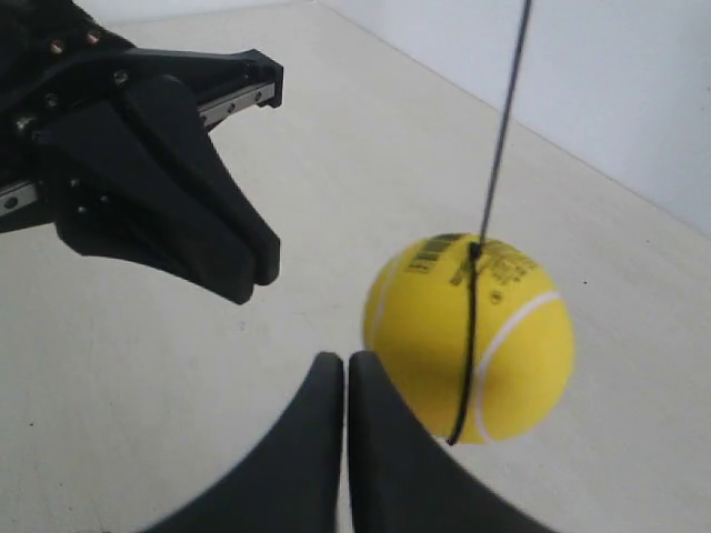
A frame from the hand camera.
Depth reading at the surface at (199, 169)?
6.1 in

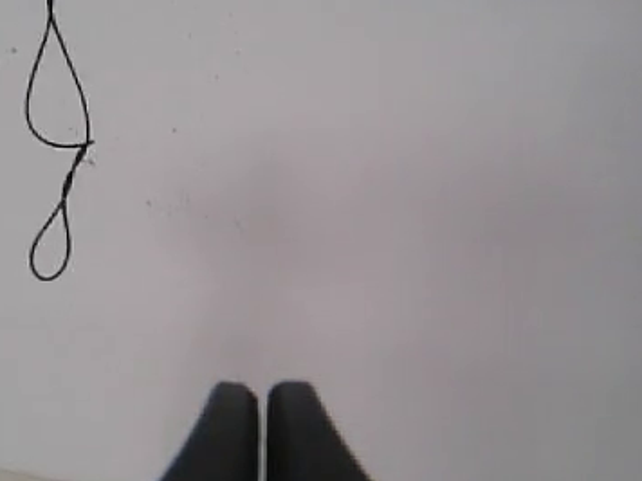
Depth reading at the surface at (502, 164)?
25.7 in

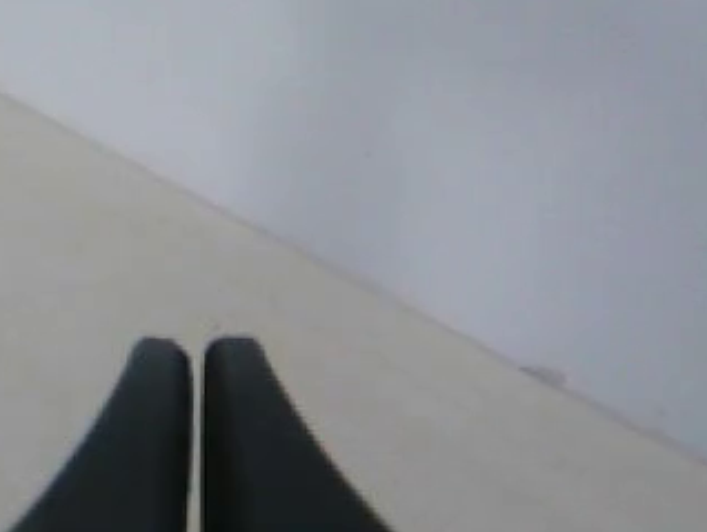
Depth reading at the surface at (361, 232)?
25.3 in

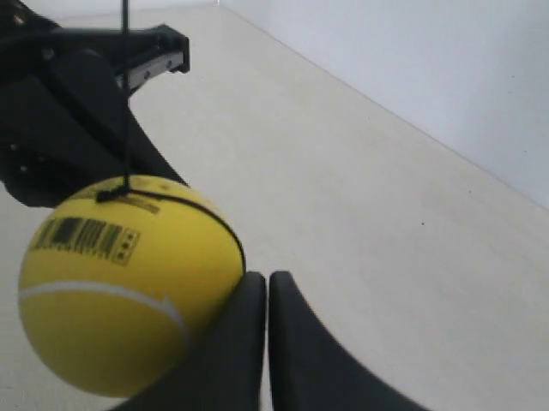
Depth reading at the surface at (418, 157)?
20.1 in

